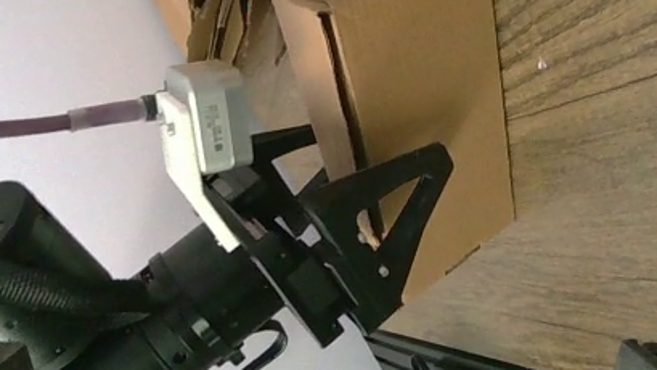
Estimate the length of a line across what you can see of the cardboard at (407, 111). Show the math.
True size ≈ 9.8 cm
Opposite edges: (318, 140), (500, 82)
Apparent size = √((500 − 318)² + (140 − 82)²) = 191 px
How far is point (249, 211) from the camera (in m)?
0.284
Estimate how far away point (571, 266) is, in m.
0.356
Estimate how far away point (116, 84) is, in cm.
77.9
